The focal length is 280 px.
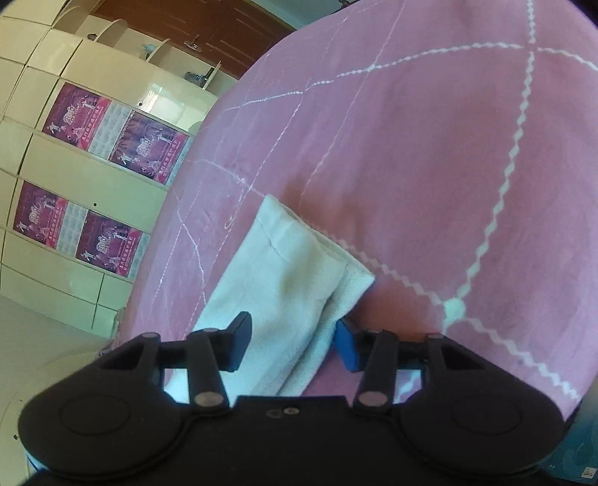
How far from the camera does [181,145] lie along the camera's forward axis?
1782 mm

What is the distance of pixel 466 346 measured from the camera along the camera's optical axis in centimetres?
8.5

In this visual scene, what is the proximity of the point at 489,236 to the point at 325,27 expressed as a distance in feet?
1.50

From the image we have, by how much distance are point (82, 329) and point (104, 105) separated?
1.77 meters

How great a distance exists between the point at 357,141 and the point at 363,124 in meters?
0.02

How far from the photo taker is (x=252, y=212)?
29.9 cm

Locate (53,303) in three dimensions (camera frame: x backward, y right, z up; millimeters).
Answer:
(-1621, -1926, -381)

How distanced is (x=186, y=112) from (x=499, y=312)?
2110 mm

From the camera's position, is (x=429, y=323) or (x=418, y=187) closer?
(x=429, y=323)

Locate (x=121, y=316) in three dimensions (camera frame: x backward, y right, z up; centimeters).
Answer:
(-180.8, -129.6, -46.0)

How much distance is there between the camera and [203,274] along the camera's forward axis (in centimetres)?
37.5

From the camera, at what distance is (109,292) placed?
72.99 inches

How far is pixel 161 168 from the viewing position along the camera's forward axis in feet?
5.82

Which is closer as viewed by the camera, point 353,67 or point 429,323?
point 429,323

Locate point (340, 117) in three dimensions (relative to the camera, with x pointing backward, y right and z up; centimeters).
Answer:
(-21.1, 3.9, 11.5)

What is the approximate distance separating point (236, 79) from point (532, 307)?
8.513 ft

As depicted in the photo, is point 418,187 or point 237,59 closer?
point 418,187

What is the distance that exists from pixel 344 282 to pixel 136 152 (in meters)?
2.02

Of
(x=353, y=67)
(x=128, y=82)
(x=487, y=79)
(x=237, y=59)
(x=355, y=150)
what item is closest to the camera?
(x=487, y=79)

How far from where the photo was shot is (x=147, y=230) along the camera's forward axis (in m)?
1.86

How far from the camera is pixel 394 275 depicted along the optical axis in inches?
4.85

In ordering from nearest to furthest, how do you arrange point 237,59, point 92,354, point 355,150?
point 355,150 → point 92,354 → point 237,59

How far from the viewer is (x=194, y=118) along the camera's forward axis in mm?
1757
